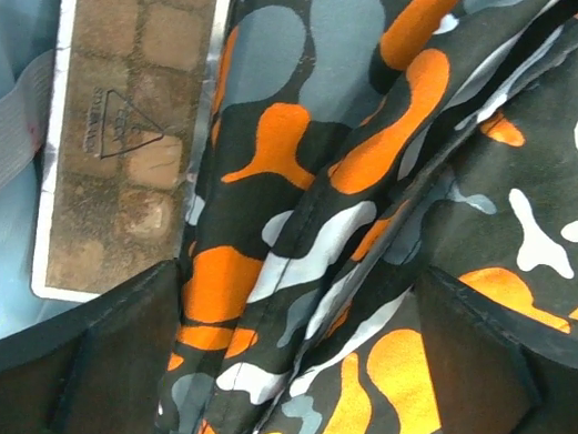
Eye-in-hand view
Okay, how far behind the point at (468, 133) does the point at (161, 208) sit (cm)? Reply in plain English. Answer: It's 5.3 cm deeper.
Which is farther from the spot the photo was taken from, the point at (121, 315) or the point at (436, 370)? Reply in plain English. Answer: The point at (436, 370) is further.
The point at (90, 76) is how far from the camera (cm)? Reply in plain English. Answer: The point at (90, 76) sits about 15.7 cm away.
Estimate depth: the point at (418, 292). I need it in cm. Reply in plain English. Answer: It's roughly 13.8 cm from the lens.
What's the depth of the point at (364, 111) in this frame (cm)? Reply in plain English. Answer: Looks like 12.9 cm.
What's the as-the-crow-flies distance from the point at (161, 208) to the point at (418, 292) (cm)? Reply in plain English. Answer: I get 9.3 cm.
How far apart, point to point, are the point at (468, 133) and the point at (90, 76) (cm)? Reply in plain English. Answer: Straight line: 11.9 cm.
